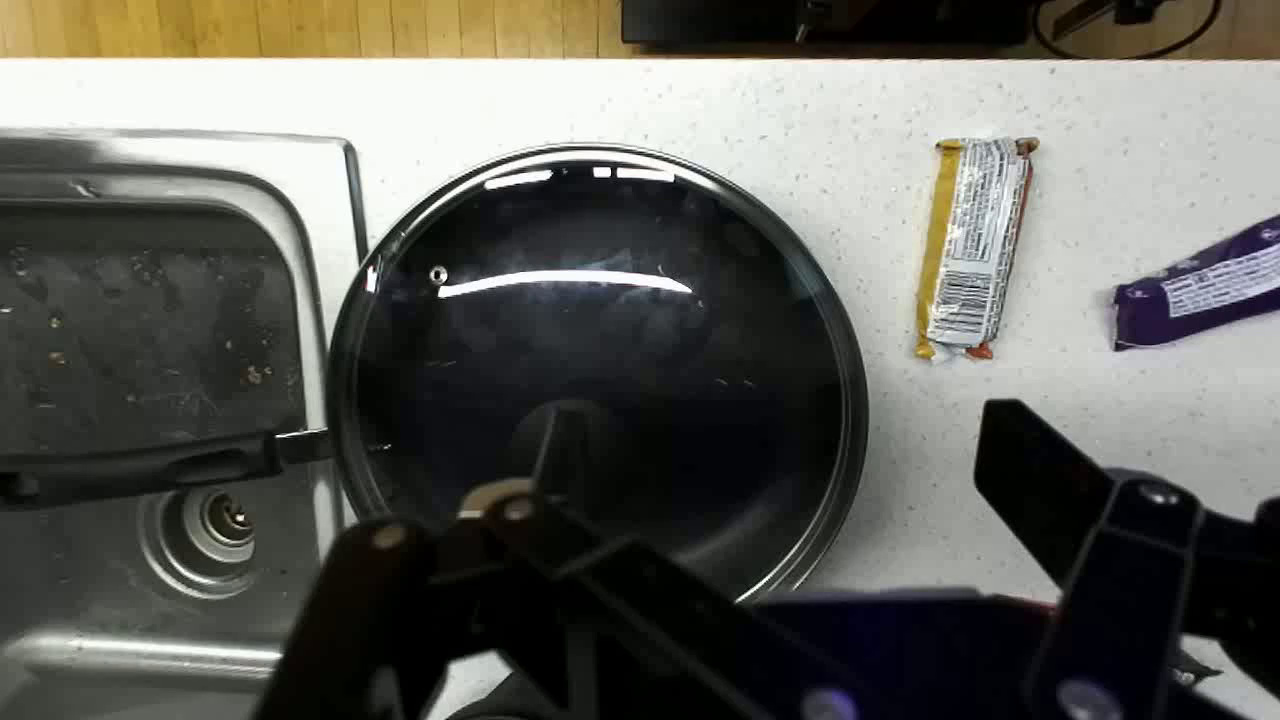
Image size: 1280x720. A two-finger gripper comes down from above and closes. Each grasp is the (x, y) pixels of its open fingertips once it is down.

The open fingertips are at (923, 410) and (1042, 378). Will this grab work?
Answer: No

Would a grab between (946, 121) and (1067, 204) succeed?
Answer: No

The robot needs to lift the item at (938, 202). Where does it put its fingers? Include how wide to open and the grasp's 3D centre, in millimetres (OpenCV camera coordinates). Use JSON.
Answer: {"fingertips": [[905, 244], [1019, 256]], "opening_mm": 61, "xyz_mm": [172, -55, 397]}

